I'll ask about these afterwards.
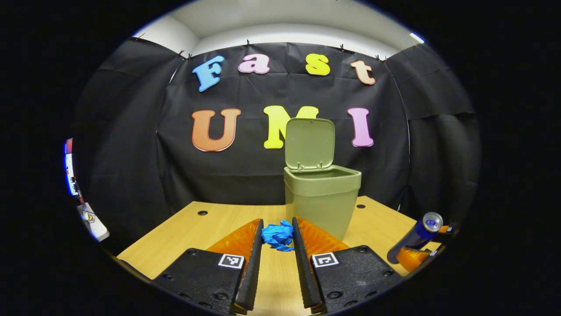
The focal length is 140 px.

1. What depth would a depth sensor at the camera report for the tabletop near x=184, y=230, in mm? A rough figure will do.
380 mm
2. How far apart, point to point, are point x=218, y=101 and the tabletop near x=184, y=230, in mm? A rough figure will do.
782 mm
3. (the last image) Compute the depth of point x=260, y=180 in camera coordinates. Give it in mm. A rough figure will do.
772 mm
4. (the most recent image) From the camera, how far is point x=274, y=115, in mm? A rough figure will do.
761 mm
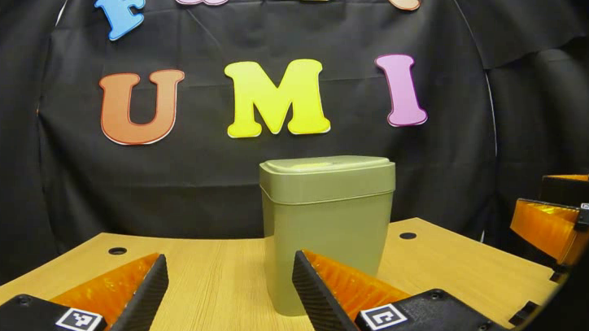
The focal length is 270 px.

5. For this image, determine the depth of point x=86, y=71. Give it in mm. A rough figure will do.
614 mm
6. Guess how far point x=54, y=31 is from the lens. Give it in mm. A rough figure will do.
522 mm
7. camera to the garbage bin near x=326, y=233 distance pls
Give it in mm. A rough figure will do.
326 mm
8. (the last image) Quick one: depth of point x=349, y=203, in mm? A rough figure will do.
327 mm
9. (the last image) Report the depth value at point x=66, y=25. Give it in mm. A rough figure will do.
547 mm
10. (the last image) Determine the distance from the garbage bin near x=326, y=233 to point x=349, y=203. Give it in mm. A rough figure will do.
51 mm
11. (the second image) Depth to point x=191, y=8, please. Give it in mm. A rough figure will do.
714 mm
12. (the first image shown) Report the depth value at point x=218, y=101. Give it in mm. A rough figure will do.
711 mm
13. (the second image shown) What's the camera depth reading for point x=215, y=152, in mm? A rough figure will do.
760 mm
